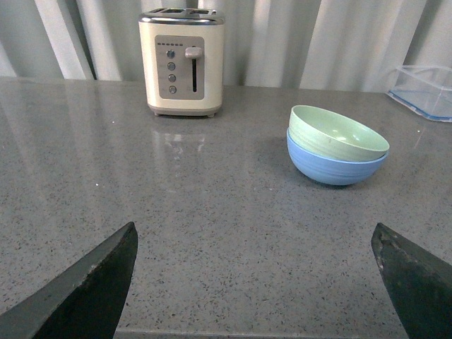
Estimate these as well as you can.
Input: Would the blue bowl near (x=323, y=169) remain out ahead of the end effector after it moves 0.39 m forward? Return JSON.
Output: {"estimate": false}
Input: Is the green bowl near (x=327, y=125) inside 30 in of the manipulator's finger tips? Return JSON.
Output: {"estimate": true}
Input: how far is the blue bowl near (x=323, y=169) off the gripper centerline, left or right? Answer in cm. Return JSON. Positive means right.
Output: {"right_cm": 11.4}
